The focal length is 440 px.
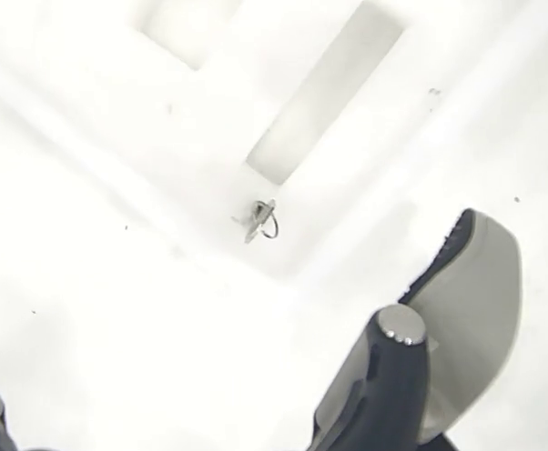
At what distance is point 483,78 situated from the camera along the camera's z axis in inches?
7.65

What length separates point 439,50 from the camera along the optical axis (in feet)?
0.646

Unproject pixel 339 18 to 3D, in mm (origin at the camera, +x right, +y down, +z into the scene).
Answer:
(29, -94, 200)

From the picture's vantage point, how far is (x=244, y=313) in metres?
0.283

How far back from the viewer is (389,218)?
0.254 m

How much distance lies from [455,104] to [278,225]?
96 millimetres

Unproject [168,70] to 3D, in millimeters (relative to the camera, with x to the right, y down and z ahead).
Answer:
(-55, -81, 216)

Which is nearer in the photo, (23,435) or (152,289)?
(152,289)

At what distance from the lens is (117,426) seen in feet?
1.063

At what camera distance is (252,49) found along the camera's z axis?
209 mm

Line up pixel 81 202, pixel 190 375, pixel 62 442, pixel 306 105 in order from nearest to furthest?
pixel 306 105 → pixel 81 202 → pixel 190 375 → pixel 62 442

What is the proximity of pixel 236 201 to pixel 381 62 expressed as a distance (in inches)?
3.74

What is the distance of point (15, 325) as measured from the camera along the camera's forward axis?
1.030 ft

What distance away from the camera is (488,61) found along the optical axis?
0.633 ft

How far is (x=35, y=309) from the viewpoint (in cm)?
30.7

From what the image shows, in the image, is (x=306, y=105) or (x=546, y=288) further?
(x=546, y=288)

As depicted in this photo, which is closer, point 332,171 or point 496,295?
point 496,295

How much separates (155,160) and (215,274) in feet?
0.287

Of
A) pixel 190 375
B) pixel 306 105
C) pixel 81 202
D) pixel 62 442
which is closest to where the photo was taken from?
pixel 306 105

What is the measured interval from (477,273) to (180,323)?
22.8 cm

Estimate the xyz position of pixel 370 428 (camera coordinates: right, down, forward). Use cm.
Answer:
(1.5, 3.3, 7.6)

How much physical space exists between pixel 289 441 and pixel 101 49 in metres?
0.274

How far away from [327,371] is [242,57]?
0.637 ft
